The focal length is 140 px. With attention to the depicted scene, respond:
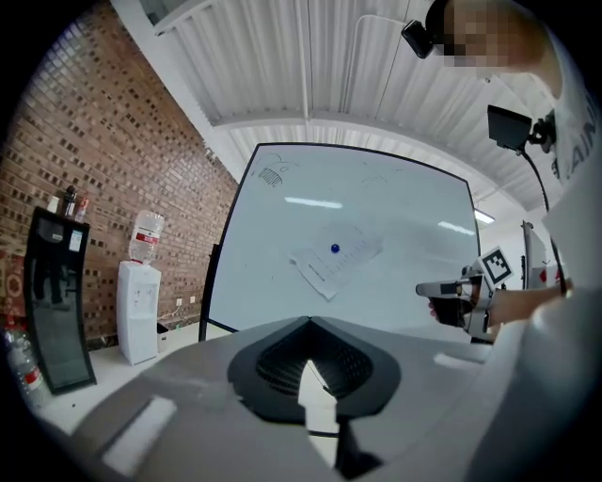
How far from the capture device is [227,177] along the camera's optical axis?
224.1cm

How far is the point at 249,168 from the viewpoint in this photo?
0.611 m

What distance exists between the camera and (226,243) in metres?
0.548

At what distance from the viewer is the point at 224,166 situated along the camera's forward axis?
6.744 feet

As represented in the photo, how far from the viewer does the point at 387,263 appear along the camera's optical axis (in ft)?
1.499

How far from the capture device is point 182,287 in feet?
5.858

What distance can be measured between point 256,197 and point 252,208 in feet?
0.175

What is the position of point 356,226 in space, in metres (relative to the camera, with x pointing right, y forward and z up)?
(0.195, 0.497, 0.057)

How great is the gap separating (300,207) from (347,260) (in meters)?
0.263

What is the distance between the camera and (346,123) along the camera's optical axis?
3.913 feet

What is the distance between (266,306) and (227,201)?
260.8cm

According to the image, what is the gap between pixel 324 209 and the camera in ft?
1.721

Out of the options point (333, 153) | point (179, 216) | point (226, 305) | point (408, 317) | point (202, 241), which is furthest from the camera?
point (202, 241)

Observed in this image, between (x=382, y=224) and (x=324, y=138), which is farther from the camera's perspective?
(x=324, y=138)

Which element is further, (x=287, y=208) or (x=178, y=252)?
(x=178, y=252)

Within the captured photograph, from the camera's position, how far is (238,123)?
4.348ft

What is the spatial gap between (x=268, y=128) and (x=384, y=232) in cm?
190.4

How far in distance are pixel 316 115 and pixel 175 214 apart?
6.655 ft

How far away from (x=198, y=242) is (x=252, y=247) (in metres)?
2.082

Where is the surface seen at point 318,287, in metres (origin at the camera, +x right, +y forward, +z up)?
(0.054, 0.470, -0.156)

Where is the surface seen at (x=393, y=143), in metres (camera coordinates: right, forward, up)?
(1.145, 1.393, 1.240)

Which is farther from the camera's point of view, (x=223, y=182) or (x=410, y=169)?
(x=223, y=182)

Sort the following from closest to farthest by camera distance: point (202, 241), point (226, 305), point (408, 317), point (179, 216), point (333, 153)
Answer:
point (408, 317) < point (226, 305) < point (333, 153) < point (179, 216) < point (202, 241)
